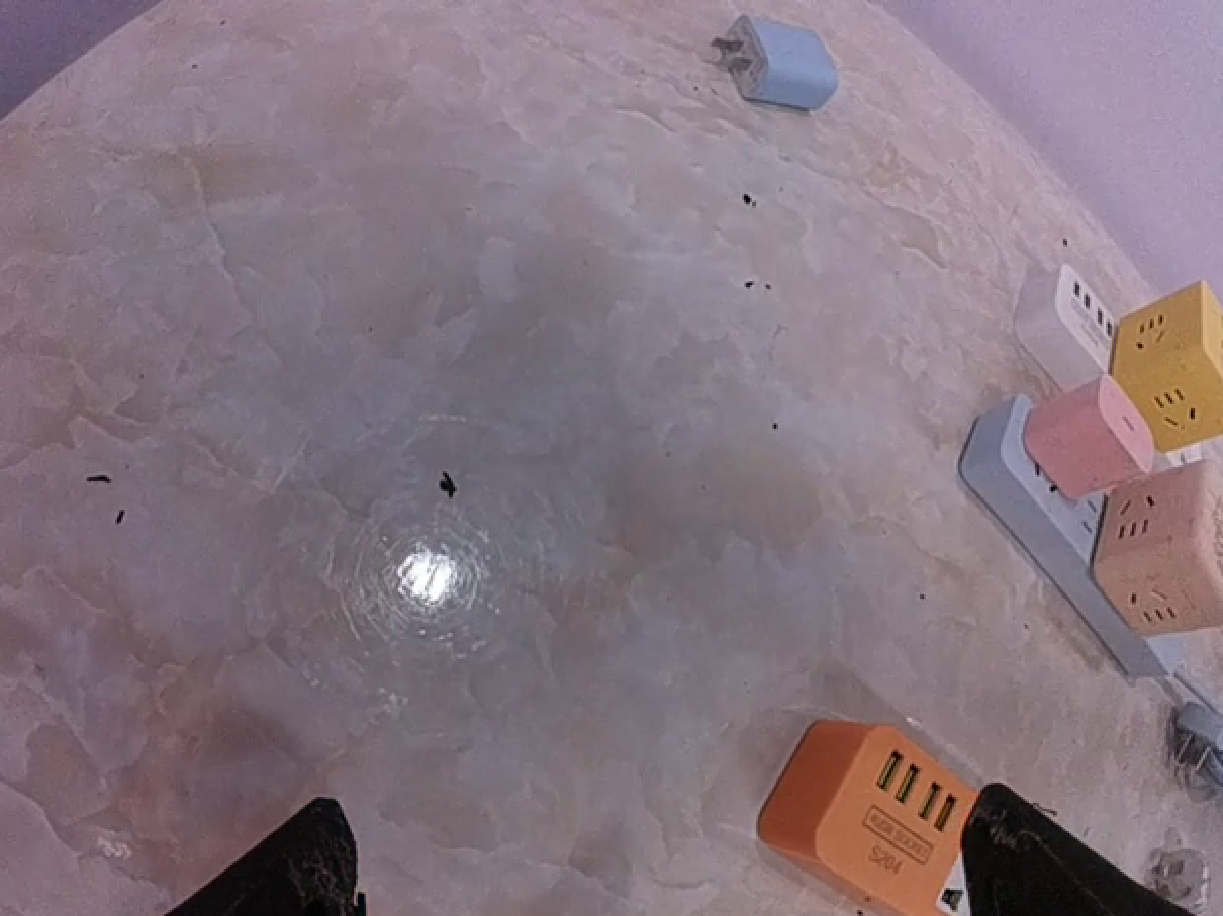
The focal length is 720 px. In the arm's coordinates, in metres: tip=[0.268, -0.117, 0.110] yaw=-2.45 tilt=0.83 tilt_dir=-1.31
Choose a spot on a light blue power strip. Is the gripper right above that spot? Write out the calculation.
Light blue power strip: pixel (1054, 526)
Where the gripper would land: (498, 766)
Gap right in the picture ≈ 0.223 m
Gap up in the picture ≈ 0.079 m
Picture right, in the arm's axes = (cos(yaw), sin(yaw)) = (cos(-2.45), sin(-2.45)) = (-0.770, -0.638)
Picture up, in the arm's axes = (-sin(yaw), cos(yaw)) = (0.638, -0.770)
Move = gap right × picture right + gap up × picture up = 0.223 × (-0.770, -0.638) + 0.079 × (0.638, -0.770) = (-0.121, -0.203) m
Target = tip + move = (0.268, -0.117) + (-0.121, -0.203) = (0.147, -0.320) m
Distance to move = √((-0.121)² + (-0.203)²) = 0.236 m
Lined up (within 0.02 m)? 0.236 ≥ 0.02, so no
